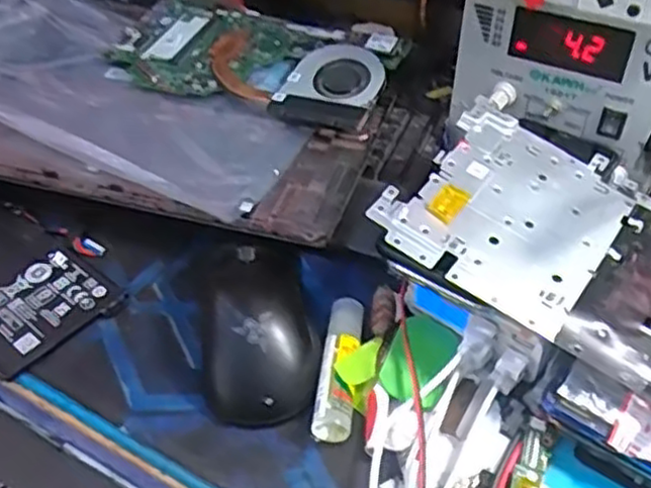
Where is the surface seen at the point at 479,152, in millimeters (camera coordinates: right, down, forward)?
(92, -55, 431)

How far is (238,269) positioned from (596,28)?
0.259m

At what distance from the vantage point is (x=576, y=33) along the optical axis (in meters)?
0.438

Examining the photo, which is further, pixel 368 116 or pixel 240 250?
pixel 368 116

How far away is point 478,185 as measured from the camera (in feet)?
1.352

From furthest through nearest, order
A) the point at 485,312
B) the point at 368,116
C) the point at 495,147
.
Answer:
the point at 368,116, the point at 495,147, the point at 485,312

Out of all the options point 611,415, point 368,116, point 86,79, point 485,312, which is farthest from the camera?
point 86,79

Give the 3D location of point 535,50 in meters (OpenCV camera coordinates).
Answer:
(0.133, -0.123, 0.458)

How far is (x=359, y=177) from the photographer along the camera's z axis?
1.589 ft

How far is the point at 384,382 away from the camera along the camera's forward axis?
389mm

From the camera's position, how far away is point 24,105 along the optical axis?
1.802 ft

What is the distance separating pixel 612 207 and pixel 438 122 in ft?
0.541

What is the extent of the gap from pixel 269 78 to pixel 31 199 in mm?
196

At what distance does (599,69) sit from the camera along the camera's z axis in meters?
0.444

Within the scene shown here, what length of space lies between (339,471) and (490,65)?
282 millimetres

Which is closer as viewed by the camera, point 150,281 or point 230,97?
point 150,281

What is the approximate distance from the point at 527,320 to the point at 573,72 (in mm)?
184

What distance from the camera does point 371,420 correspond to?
1.236ft

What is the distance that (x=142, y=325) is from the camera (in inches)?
17.27

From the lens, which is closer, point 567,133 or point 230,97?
point 567,133

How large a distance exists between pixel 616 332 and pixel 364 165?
0.207 m

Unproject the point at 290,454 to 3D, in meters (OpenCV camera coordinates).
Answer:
(-0.018, 0.109, 0.371)

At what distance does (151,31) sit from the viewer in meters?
0.613
